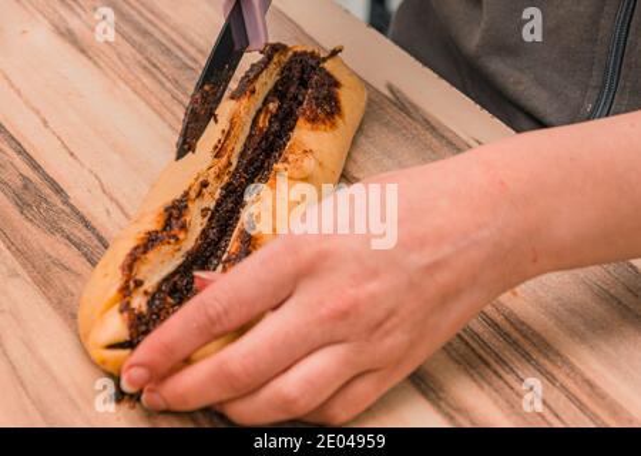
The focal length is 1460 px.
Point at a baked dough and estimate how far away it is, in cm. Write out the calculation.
Pixel: (207, 198)
Endpoints: (87, 349), (338, 59)
Span in the image = √((338 - 87)² + (349 - 59)²) = 384 px
True span ≈ 17.5 cm
Distance = focal length · true span / span in the image = 1460 · 17.5 / 384 = 66.5 cm
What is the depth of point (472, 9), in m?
0.777
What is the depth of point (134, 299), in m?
0.598
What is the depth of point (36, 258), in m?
0.647
